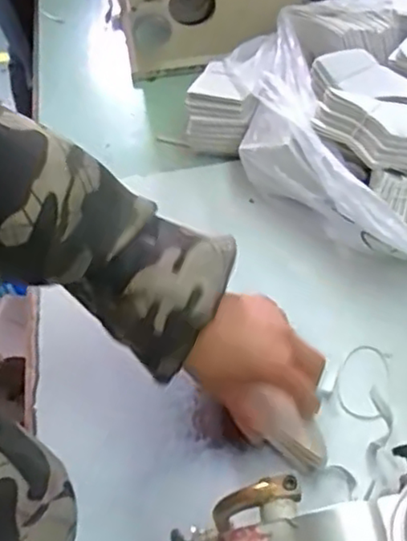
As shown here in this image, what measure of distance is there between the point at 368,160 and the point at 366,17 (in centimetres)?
21.6

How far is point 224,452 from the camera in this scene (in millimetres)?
543

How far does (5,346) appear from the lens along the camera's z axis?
1.141 meters

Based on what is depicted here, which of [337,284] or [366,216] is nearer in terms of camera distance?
[366,216]

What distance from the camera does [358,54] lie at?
26.22 inches

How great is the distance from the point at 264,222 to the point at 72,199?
0.992 ft

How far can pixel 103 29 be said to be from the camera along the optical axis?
98.1 cm

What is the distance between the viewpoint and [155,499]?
53.1cm

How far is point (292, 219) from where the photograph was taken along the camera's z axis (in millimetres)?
679

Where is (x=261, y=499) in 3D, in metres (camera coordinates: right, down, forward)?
(0.036, 0.138, 0.392)

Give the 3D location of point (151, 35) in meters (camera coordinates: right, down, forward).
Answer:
(-0.064, -0.297, 0.806)

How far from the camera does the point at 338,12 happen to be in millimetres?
740

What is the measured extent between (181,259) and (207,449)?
7.33 inches

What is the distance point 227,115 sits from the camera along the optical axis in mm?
698

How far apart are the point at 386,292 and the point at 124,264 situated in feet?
0.969

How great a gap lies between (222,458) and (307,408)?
0.092 metres

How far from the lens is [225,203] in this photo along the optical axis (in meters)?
0.706

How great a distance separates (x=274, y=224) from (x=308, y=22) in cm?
25.7

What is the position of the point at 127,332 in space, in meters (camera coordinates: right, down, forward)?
(-0.052, 0.042, 0.460)
